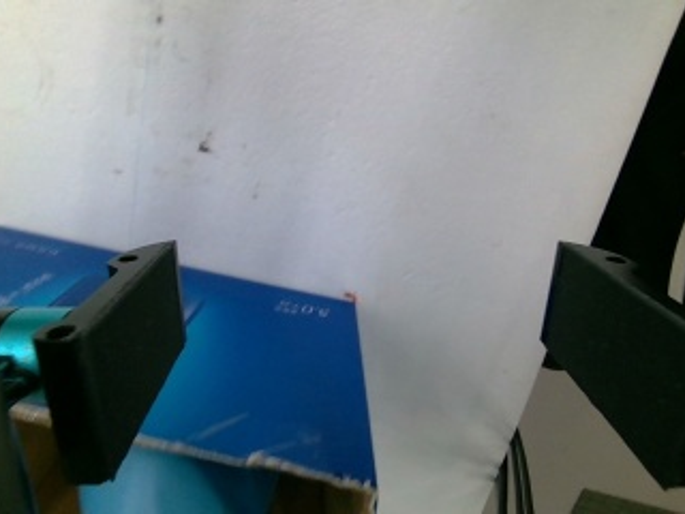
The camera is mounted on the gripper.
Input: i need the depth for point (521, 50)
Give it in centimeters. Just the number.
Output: 27.5
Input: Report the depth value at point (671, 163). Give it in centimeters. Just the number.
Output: 39.7
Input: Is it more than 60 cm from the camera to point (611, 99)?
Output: No.
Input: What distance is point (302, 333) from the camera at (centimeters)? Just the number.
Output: 25.5
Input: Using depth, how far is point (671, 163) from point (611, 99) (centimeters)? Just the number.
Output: 15.9
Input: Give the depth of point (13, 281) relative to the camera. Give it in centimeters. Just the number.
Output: 22.4
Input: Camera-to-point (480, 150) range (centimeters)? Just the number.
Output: 29.0
